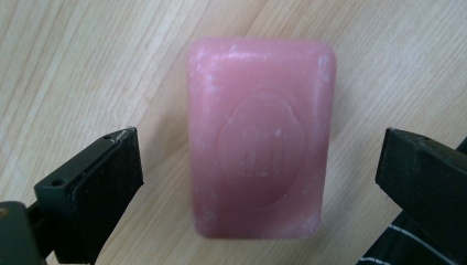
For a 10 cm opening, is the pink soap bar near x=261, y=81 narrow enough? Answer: Yes.
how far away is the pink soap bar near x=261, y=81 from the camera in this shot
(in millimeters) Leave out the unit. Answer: 79
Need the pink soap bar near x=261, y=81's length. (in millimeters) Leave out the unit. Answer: 72
